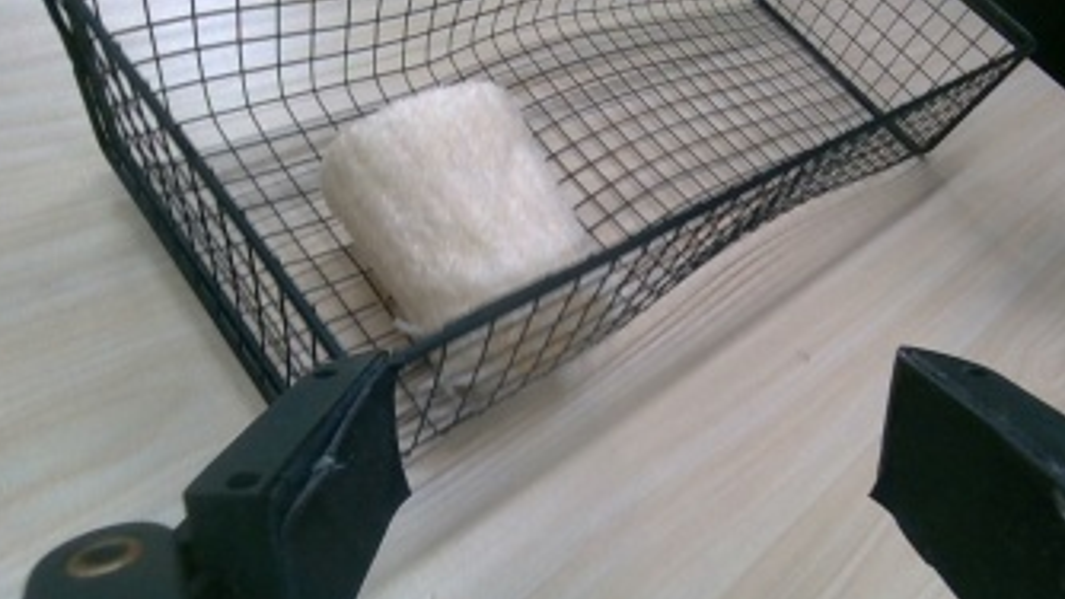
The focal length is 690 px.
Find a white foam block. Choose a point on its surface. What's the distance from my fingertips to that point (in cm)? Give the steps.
Where the fingertips would meet: at (633, 393), depth ~ 11.4 cm
White foam block: at (454, 211), depth ~ 18.6 cm
Forward = object depth - fingertip depth = 18.6 - 11.4 = 7.2 cm
Right of the fingertips ~ -4.2 cm
Down from the fingertips ~ -4.4 cm
Straight-line distance = sqrt(forward**2 + right**2 + down**2) = sqrt(7.2**2 + (-4.2)**2 + (-4.4)**2) = 9.4 cm
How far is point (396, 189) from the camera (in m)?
0.190
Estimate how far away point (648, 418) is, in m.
0.244
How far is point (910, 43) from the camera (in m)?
0.461
